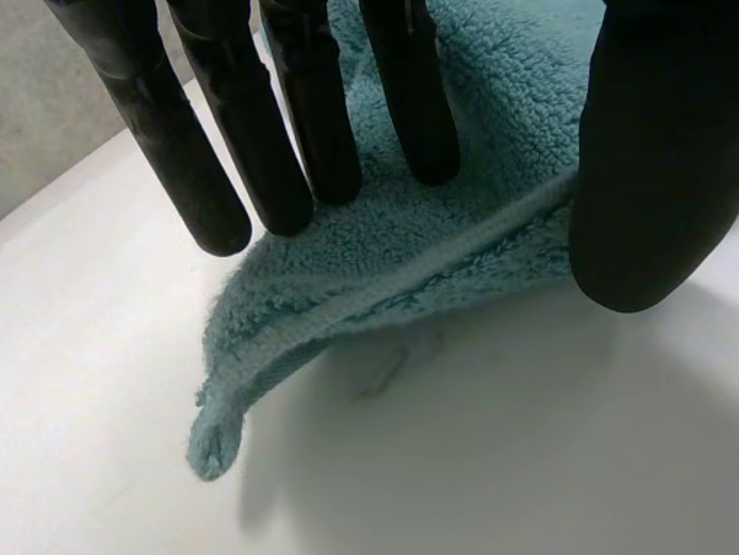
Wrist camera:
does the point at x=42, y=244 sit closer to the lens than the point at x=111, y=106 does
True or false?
true
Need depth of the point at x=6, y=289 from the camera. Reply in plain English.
As far as I can tell, the point at x=6, y=289 is 37.5 cm from the camera.
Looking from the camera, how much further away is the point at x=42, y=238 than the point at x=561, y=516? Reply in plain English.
The point at x=42, y=238 is farther from the camera than the point at x=561, y=516 by 28.7 cm.
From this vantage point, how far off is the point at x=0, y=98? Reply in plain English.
The depth of the point at x=0, y=98 is 56.8 cm.
